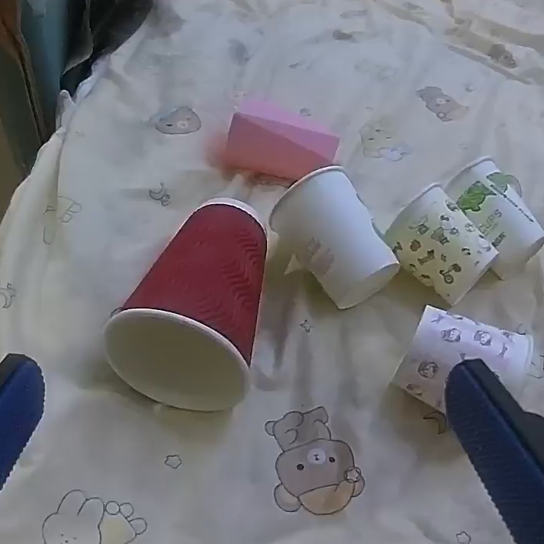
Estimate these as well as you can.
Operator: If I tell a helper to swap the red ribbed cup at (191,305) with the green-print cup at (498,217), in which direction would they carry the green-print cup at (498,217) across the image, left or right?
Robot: left
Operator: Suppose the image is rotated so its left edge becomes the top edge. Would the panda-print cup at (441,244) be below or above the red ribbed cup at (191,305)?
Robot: below
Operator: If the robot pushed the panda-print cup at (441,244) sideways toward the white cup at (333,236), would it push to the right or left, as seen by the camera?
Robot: left
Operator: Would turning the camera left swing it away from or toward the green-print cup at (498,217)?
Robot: away from
